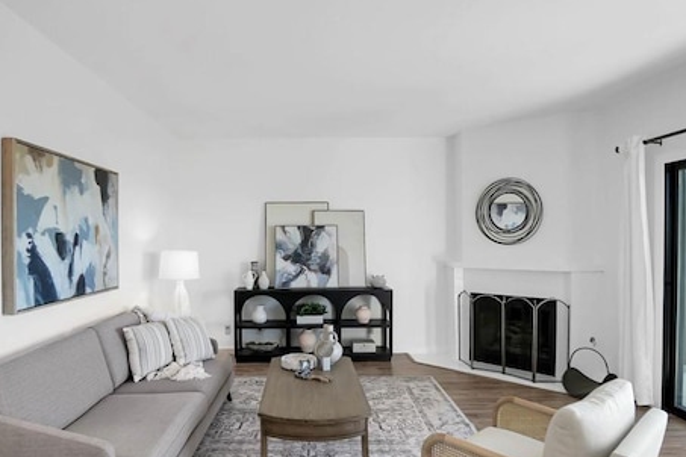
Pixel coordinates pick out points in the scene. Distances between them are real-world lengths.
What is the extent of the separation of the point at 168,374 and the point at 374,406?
1692 mm

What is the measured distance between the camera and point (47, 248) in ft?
8.09

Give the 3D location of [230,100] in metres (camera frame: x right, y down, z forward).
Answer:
(-0.99, -1.11, 3.68)

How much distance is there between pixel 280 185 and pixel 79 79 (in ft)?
8.34

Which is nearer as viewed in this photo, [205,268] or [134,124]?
[134,124]

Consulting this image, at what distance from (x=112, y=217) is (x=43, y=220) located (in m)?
0.88

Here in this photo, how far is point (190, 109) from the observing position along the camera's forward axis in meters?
3.91

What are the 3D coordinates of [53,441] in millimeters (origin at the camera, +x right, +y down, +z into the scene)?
(-1227, 901, 1693)

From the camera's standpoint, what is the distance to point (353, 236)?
202 inches

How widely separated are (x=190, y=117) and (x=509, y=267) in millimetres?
3638

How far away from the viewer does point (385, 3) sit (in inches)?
88.3

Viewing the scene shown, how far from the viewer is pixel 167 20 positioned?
2314mm

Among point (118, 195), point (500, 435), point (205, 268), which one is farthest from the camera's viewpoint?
point (205, 268)

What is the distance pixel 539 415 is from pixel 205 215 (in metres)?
4.06

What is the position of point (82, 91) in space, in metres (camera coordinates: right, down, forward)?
(-1.86, -0.97, 2.93)

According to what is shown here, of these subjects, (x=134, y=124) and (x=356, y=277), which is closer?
(x=134, y=124)

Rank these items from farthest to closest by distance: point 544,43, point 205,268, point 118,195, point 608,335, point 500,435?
point 205,268 → point 608,335 → point 118,195 → point 544,43 → point 500,435

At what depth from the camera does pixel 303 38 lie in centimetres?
258

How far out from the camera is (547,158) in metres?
4.57

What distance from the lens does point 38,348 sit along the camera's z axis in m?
2.24

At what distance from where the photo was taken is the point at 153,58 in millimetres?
2800

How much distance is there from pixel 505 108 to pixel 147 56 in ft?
10.3

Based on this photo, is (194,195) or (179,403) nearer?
(179,403)
